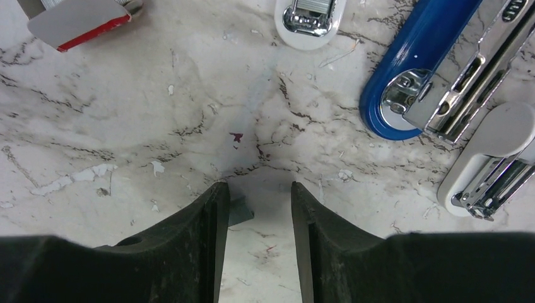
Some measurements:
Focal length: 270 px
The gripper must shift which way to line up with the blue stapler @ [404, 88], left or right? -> Right, as far as I can tell.
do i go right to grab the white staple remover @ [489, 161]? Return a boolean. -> true
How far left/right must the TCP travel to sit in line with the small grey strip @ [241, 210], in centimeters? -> Just about 1.0 cm left.
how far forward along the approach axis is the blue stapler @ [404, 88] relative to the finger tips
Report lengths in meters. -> Approx. 0.017 m.
